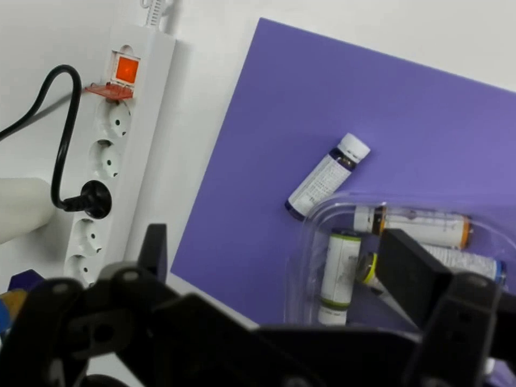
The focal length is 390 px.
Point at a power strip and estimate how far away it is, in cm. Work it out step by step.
Position in the image: (121, 136)
Edge pixels: (89, 148), (146, 162)
Apparent span = sqrt((146 - 89)^2 + (162 - 148)^2) = 59 px
Real span: about 5.9 cm
Distance = focal length * real span / apparent span = 390 * 5.9 / 59 = 39.0 cm
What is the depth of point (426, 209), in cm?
30.5
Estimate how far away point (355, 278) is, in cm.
33.1
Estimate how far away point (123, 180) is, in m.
0.40
